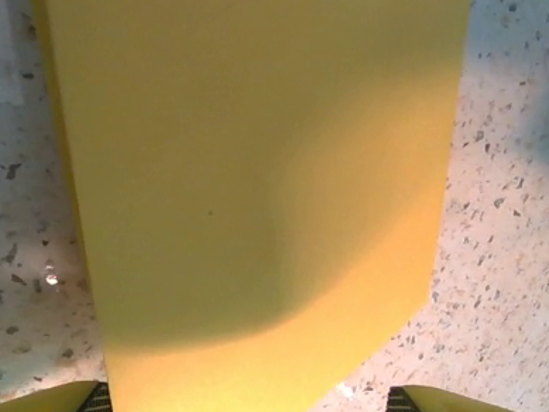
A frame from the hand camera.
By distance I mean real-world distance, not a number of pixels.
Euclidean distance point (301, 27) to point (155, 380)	0.068 meters
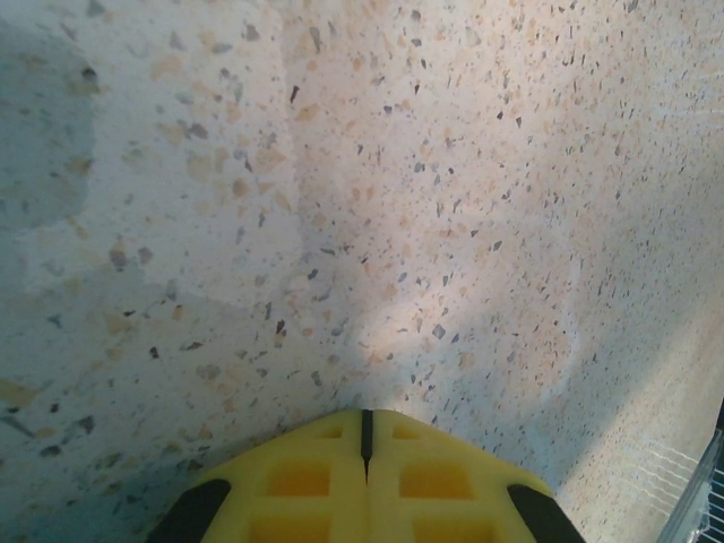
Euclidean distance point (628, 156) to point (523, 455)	0.115 meters
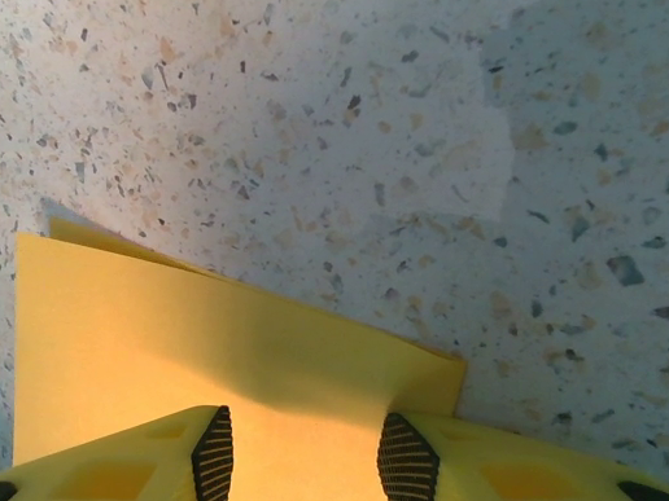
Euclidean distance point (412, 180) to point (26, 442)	0.137 meters
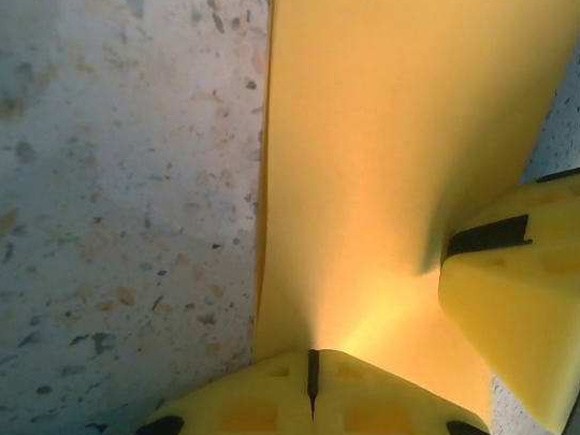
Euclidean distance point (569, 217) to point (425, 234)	0.036 meters
